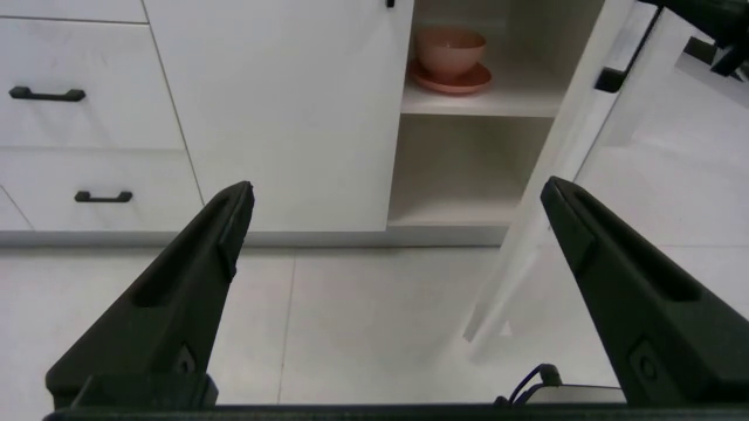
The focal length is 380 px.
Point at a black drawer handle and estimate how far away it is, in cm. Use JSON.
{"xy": [21, 92], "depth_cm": 60.7}
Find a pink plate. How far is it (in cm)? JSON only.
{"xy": [469, 82], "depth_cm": 75.0}
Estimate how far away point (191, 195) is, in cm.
76.3
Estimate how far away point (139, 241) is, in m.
0.896
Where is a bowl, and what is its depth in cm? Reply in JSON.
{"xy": [448, 59], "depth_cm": 72.6}
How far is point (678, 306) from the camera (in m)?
0.077
